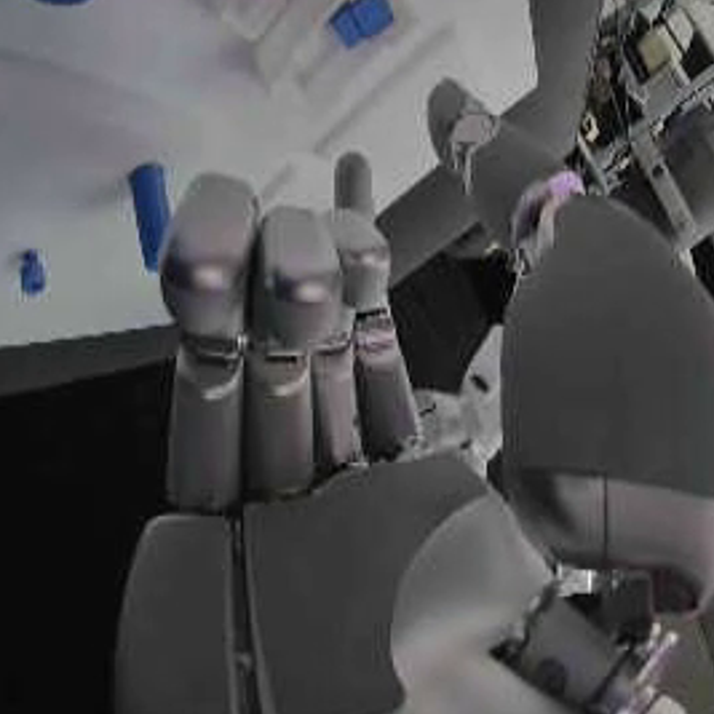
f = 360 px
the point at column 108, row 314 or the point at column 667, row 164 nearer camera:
The point at column 108, row 314.
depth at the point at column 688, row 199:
809 mm.
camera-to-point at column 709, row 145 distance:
735 mm.
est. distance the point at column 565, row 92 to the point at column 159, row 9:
403 mm.
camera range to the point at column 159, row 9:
96 mm.
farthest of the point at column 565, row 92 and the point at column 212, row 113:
The point at column 565, row 92.
